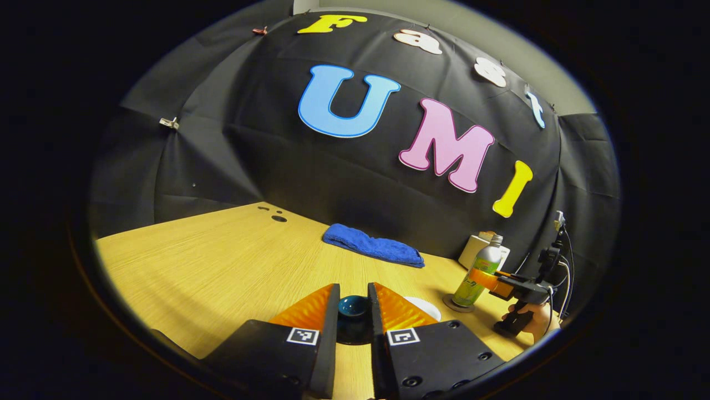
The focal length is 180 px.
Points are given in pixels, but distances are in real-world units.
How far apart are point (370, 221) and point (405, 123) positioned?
0.452 m

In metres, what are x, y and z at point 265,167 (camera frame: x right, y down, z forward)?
(-0.372, -0.167, 0.632)

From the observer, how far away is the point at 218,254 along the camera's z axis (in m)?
0.233

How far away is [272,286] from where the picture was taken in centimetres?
23.1

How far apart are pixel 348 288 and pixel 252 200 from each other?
608 mm

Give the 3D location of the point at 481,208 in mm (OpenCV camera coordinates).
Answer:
(568, 19, 690)

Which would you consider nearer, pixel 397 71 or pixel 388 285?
pixel 388 285

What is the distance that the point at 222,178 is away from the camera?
571 millimetres

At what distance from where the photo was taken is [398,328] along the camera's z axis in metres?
0.068

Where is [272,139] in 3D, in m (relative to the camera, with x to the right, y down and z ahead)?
(-0.333, -0.281, 0.588)

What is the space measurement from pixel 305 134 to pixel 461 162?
0.630 meters

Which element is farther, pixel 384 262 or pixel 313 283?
pixel 384 262

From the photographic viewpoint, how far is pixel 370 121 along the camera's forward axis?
584mm

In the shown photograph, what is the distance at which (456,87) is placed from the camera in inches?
21.54

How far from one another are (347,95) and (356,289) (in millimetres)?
689

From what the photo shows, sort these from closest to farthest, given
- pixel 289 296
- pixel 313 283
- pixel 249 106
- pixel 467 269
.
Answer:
1. pixel 289 296
2. pixel 313 283
3. pixel 249 106
4. pixel 467 269

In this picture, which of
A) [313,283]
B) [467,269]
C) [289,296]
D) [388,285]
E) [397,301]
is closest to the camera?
[397,301]

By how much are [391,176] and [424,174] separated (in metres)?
0.133

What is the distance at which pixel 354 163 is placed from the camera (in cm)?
64.0

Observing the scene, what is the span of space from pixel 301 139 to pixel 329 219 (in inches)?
14.49

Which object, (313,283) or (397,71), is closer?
(313,283)

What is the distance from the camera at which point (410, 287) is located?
0.385m

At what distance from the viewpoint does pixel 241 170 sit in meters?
0.614
